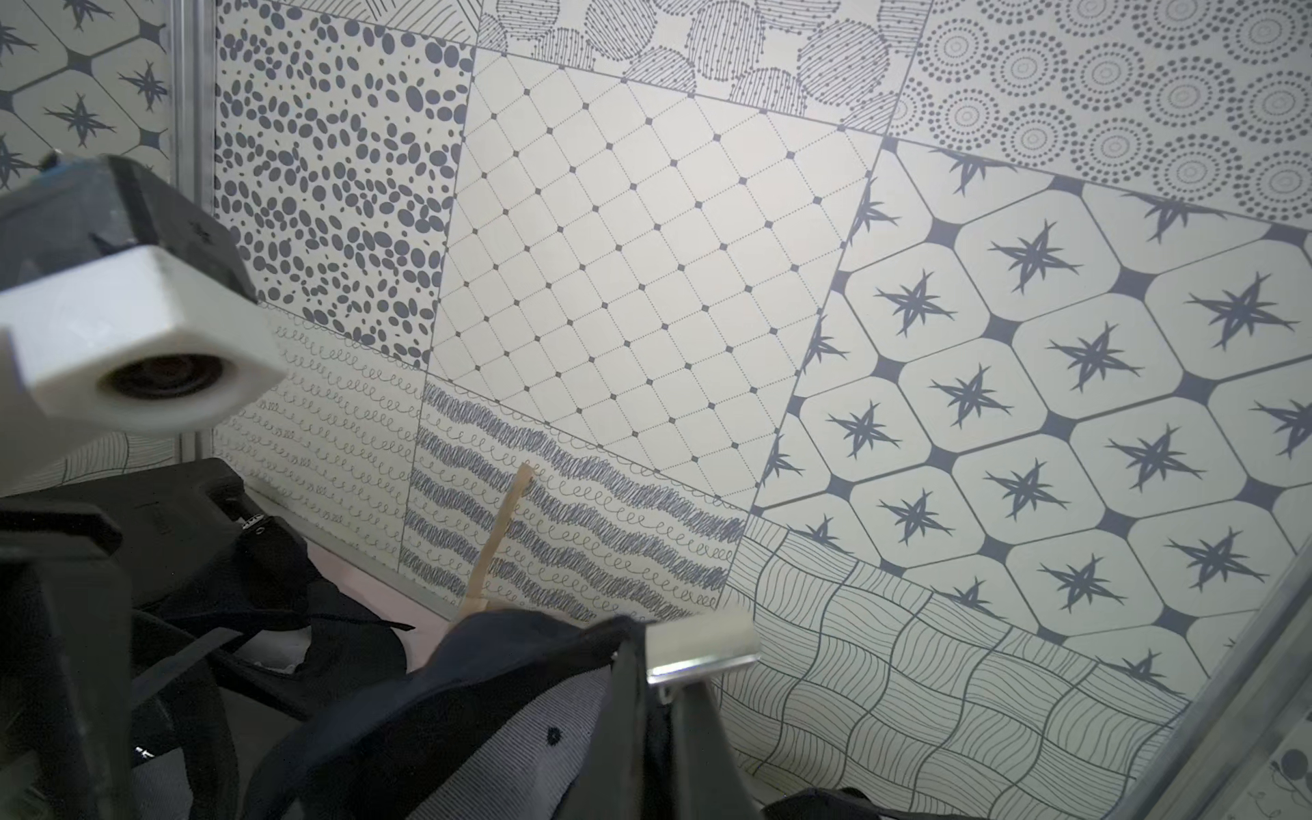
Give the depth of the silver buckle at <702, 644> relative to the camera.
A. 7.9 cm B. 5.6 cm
A
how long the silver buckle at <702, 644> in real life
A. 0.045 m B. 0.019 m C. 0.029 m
B
